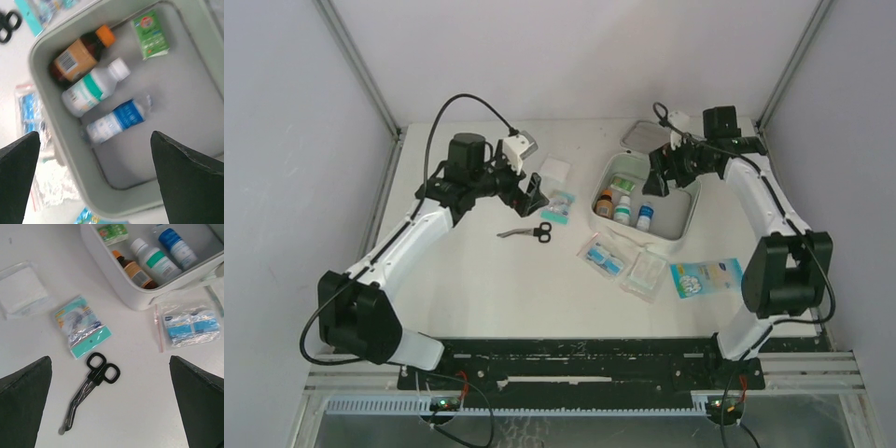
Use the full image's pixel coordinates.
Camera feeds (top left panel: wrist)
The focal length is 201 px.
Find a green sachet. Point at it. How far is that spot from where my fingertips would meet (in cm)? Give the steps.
Where the fingertips would meet: at (94, 135), depth ≈ 14.9 cm
Green sachet: at (150, 35), depth ≈ 27.1 cm
Forward = object depth - fingertip depth = 27.1 - 14.9 = 12.2 cm
Right of the fingertips ≈ 7.3 cm
Down from the fingertips ≈ -12.1 cm
Total distance = sqrt(forward^2 + right^2 + down^2) = sqrt(12.2^2 + 7.3^2 + (-12.1)^2) = 18.7 cm
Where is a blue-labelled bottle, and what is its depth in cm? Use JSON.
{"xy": [117, 120], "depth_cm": 27.9}
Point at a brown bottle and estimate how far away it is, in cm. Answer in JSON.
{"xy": [77, 59], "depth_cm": 27.9}
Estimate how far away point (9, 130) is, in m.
0.374
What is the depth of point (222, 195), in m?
0.065
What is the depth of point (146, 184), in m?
0.295
